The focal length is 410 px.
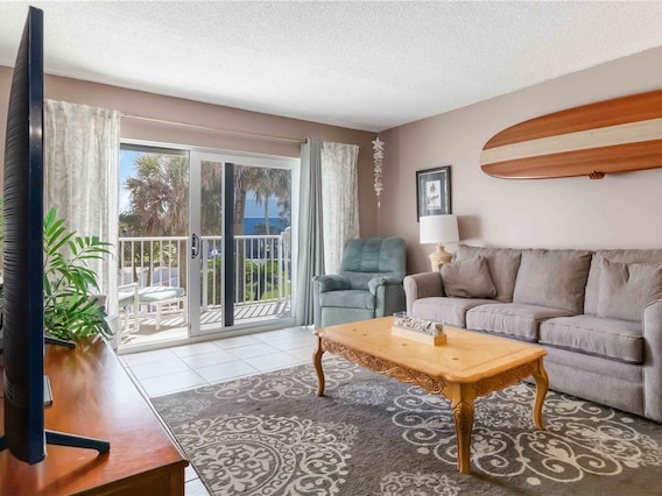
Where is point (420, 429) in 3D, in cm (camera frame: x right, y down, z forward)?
(48, 98, 219)

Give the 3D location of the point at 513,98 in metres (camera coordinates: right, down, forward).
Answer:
(1.73, -1.42, 3.82)

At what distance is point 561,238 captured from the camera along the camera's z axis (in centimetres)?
350

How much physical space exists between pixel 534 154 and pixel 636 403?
218 centimetres

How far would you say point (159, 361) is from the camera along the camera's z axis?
3.61 m

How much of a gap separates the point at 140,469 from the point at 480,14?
110 inches

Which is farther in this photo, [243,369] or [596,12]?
[243,369]

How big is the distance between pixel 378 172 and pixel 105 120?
120 inches

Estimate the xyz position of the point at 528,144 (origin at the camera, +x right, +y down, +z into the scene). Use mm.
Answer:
(1781, -929, 3623)

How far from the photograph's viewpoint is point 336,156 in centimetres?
493

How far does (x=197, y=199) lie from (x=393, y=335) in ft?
8.67

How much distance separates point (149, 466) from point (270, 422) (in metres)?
1.70

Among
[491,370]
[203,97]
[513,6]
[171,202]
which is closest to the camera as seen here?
[491,370]

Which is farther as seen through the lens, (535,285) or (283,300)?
(283,300)

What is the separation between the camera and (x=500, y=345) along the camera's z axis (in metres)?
2.22

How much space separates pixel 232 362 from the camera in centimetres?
351

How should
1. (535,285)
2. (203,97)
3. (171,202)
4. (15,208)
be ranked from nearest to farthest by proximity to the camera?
1. (15,208)
2. (535,285)
3. (203,97)
4. (171,202)

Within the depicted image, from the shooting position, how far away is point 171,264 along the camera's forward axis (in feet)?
16.2

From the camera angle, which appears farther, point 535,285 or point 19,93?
point 535,285

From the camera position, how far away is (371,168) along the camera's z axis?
17.5ft

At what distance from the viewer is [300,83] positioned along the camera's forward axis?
3.66 metres

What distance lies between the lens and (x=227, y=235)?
175 inches

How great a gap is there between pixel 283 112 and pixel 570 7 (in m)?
2.90
